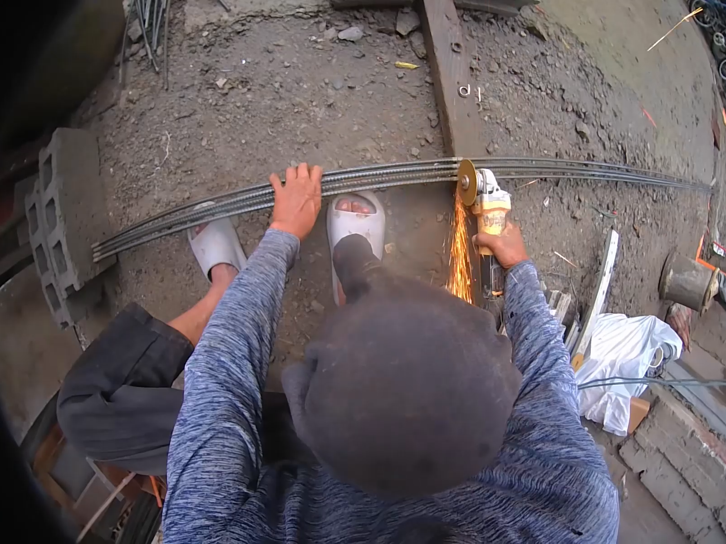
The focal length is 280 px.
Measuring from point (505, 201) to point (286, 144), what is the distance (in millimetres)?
467

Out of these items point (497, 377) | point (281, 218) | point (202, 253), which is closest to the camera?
point (497, 377)

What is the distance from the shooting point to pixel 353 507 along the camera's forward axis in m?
0.188

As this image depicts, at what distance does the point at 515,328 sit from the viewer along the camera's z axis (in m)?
0.444

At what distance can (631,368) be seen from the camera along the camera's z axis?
53.8 centimetres

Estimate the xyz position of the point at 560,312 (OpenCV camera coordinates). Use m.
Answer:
(0.600, 0.127, 0.696)

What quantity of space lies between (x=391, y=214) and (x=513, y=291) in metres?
0.308

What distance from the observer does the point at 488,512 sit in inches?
6.12

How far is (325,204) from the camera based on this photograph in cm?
58.6

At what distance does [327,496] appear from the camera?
213mm

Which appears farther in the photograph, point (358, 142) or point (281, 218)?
point (358, 142)

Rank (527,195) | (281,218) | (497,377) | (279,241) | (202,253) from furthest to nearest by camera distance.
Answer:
(527,195) > (202,253) > (281,218) > (279,241) > (497,377)

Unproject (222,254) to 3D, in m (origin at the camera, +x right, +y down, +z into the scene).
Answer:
(-0.295, -0.035, 0.531)

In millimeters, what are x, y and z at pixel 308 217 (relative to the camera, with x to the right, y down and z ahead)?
(-92, -90, 458)

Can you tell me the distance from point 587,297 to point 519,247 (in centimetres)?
63.2

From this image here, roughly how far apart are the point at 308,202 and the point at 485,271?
0.359 m

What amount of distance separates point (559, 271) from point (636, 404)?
570 millimetres

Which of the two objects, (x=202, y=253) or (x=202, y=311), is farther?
(x=202, y=253)

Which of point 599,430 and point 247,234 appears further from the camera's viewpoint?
point 599,430

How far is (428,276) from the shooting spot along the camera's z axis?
65.4 centimetres

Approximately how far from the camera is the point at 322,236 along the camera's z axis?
605 millimetres

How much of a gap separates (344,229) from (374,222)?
0.201ft

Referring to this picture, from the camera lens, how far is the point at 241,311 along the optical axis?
301mm
